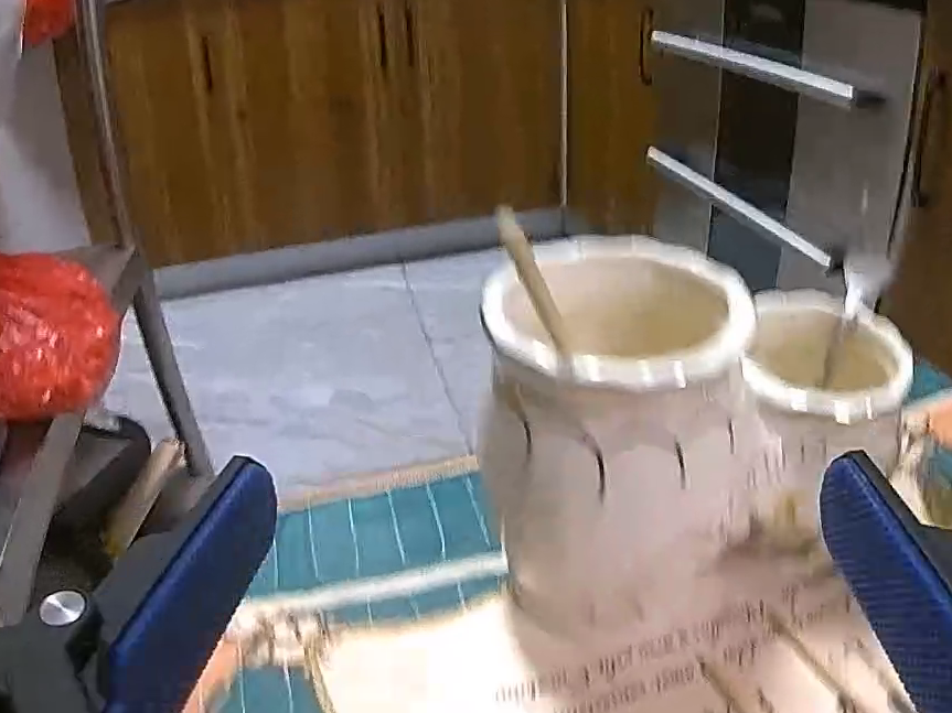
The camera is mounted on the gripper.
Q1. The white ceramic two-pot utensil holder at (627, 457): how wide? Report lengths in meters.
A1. 0.087 meters

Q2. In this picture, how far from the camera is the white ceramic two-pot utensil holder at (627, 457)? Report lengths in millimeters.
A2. 184 millimeters

